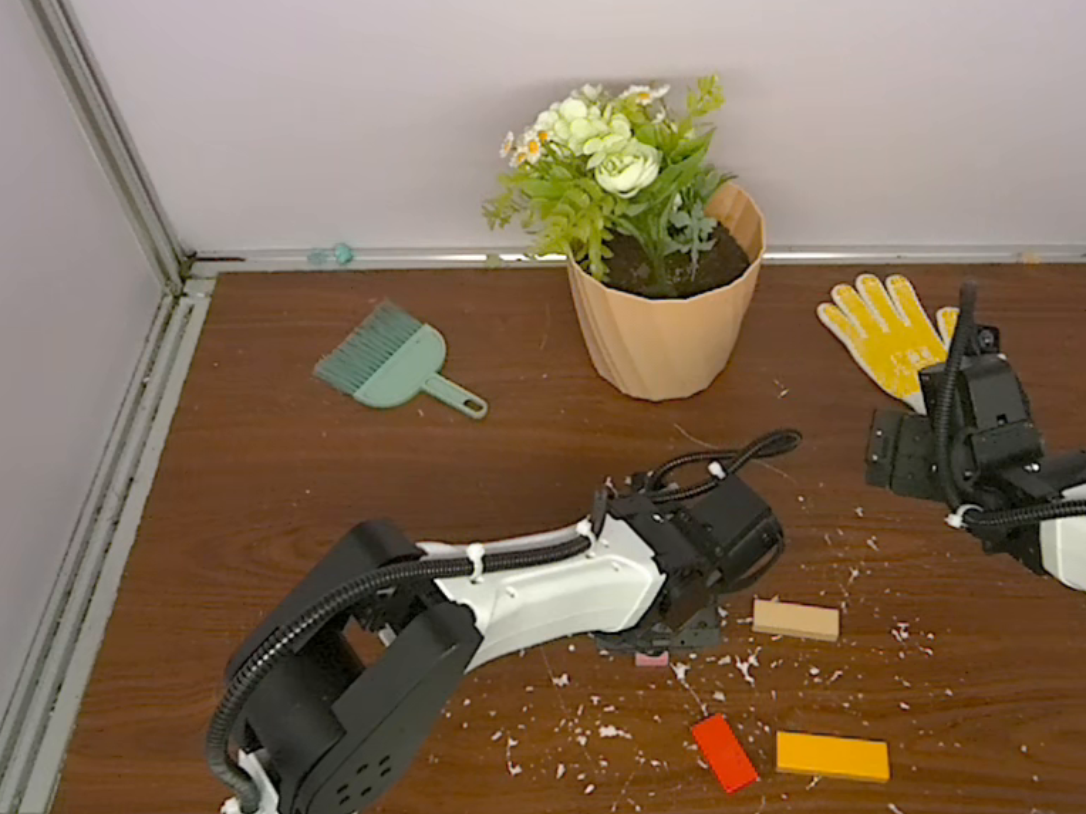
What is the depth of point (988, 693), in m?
0.90
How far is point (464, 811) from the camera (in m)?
0.84
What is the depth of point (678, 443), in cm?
107.0
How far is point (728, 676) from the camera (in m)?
0.91
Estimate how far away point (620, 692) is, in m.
0.90
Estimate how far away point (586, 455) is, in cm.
106.8
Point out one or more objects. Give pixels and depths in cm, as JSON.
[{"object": "red block", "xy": [724, 750], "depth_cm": 86.1}, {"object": "right natural wooden block", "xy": [805, 620], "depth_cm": 93.2}, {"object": "artificial green white plant", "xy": [637, 196], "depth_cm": 87.6}, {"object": "yellow block", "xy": [825, 753], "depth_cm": 85.7}]
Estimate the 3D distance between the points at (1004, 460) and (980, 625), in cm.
29.5
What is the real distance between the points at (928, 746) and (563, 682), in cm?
31.4
